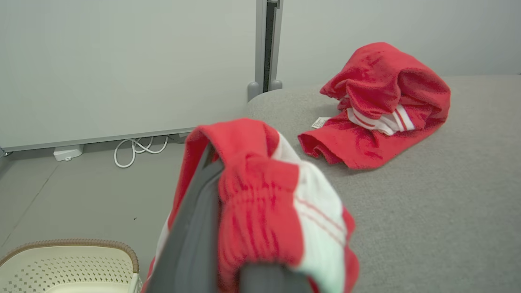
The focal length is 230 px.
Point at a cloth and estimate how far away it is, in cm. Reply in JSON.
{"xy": [390, 92], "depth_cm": 26.3}
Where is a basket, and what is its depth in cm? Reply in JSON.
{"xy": [72, 265], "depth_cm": 46.7}
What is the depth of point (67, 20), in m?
0.600
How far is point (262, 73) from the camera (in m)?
0.758
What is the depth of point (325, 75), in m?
0.791
